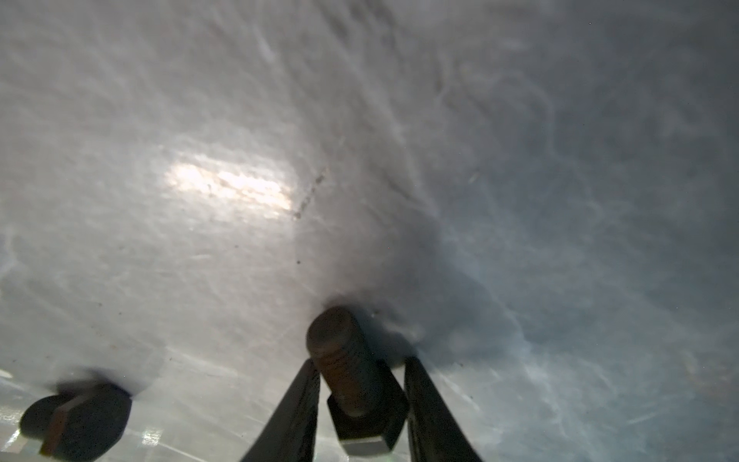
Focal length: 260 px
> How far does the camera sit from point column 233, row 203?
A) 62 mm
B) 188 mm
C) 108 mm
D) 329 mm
A
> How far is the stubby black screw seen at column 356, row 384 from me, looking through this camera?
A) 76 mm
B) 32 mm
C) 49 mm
A
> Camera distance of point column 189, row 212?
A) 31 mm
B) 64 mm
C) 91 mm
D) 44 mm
B
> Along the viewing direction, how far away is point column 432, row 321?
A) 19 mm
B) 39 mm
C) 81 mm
C
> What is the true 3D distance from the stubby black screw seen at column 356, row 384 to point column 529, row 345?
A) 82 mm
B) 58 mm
B
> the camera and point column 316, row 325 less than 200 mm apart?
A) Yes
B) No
A
